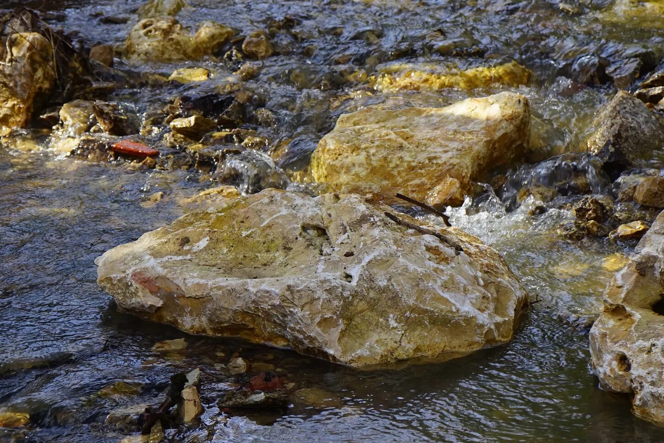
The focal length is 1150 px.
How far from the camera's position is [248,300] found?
446cm

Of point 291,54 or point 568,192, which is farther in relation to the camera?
point 291,54

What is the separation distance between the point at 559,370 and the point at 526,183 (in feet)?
5.63

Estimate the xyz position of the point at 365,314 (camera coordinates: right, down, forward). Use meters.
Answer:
(0.13, 0.36, 4.41)

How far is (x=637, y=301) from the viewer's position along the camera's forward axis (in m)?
4.19

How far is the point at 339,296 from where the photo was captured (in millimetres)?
4399

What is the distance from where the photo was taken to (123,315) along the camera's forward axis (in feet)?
15.6

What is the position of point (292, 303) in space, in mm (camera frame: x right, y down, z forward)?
(-152, 313, 4388)

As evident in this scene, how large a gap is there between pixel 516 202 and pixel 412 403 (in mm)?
1875

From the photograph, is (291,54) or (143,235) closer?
(143,235)

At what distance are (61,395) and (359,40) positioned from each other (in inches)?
167

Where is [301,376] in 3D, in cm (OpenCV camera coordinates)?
(-11, 58, 430)

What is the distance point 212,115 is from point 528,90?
1.92 metres

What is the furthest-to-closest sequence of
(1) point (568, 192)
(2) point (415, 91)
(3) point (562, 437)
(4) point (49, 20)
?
(4) point (49, 20), (2) point (415, 91), (1) point (568, 192), (3) point (562, 437)

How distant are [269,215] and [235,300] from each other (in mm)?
569

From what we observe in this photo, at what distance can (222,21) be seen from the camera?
833 cm

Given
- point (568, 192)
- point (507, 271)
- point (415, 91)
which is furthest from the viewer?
point (415, 91)

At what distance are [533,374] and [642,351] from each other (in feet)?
1.43

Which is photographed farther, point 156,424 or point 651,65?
point 651,65

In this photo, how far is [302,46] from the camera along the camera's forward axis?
779 cm

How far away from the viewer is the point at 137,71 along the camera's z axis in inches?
301

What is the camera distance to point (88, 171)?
631 centimetres

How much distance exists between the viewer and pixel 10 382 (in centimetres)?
424
